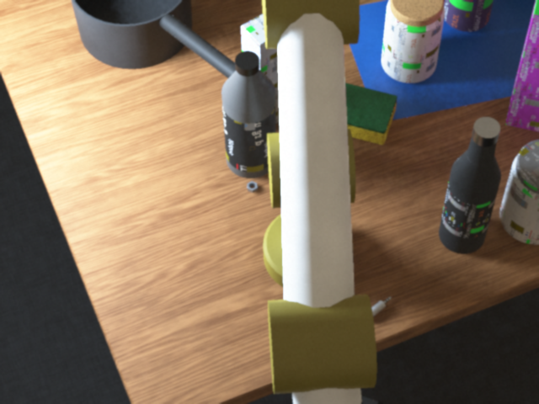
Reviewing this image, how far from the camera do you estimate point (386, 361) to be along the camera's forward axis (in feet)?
7.715

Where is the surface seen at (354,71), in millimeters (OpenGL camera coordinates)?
(121, 184, -1712)

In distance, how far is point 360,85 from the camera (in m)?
1.699

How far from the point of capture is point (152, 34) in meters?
1.665

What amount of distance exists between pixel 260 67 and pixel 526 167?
14.00 inches

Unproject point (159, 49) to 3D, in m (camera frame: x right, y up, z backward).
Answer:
(-0.154, 0.214, -1.697)

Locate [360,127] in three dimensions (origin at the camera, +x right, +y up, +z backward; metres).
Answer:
(0.123, 0.100, -1.623)

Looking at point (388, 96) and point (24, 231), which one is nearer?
point (388, 96)

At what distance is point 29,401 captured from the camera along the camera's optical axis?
231.3 centimetres

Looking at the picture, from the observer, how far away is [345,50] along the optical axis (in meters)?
1.733

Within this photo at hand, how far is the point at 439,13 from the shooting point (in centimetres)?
159.6

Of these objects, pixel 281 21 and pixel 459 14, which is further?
pixel 459 14

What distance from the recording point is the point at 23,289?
2.447 m

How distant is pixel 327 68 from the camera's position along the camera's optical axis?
118.4 cm

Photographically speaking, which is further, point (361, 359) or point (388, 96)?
point (388, 96)

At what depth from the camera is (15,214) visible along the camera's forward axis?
2546 mm

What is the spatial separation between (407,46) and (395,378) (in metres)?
0.894

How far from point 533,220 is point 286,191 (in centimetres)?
46.7

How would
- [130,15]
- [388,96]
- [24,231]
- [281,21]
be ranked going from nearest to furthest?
[281,21], [388,96], [130,15], [24,231]

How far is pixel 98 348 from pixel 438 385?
66.6cm

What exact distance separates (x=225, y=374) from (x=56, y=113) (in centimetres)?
46.5

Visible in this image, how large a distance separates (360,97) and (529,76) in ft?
0.748

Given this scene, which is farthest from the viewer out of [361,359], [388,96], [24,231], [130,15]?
[24,231]
